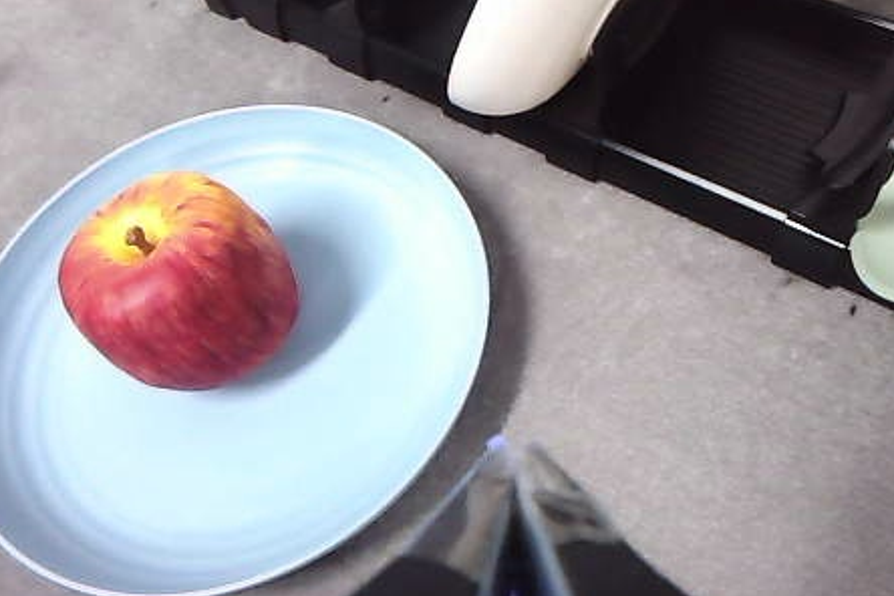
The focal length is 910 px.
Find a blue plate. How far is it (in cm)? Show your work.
Location: (129, 490)
Endpoints: (16, 555), (419, 152)
Apparent size = sqrt((419 - 16)^2 + (555 - 152)^2) = 570 px
Real size ≈ 19.8 cm
Distance = focal length * real size / apparent size = 910 * 19.8 / 570 = 31.6 cm
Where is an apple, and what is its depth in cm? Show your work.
Location: (174, 278)
Endpoints: (102, 205), (260, 363)
Apparent size = sqrt((260 - 102)^2 + (363 - 205)^2) = 223 px
Real size ≈ 7.5 cm
Distance = focal length * real size / apparent size = 910 * 7.5 / 223 = 30.6 cm
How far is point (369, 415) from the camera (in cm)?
32.5
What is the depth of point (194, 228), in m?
0.293
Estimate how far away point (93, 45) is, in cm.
44.4
